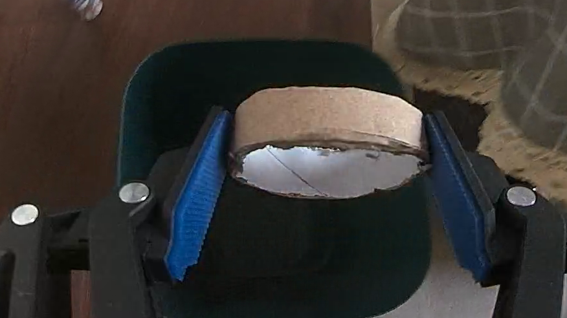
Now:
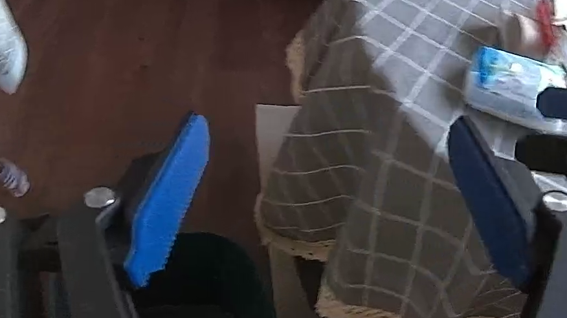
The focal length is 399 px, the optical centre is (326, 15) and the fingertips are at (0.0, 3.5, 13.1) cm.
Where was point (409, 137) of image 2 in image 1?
out of view
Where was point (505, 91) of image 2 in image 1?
out of view
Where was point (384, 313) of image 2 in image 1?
out of view
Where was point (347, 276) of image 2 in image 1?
[553, 102]
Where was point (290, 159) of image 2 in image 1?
out of view
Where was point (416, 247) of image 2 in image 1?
out of view
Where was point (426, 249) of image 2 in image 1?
out of view
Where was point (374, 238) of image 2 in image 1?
out of view
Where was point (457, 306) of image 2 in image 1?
out of view
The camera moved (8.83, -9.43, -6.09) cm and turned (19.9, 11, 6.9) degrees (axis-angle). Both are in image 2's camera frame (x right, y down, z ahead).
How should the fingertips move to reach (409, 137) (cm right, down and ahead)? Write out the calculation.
Same point in image 1: out of view, so can't triangulate
Estimated depth ≈ 23.2 cm
Right of the camera ≈ 5.1 cm
Down from the camera ≈ 7.5 cm
Offset = (right, down, depth) - fingertips = (5.1, 7.5, 23.2) - (0.0, 3.5, 13.1) = (5.1, 4.0, 10.1) cm
Would the fingertips close on that exact spot? no
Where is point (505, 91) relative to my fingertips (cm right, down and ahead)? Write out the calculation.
Same point in image 1: out of view, so can't triangulate
Estimated depth ≈ 24.7 cm
Right of the camera ≈ 12.1 cm
Down from the camera ≈ 5.1 cm
Offset = (right, down, depth) - fingertips = (12.1, 5.1, 24.7) - (0.0, 3.5, 13.1) = (12.1, 1.6, 11.6) cm
Would the fingertips close on that exact spot? no
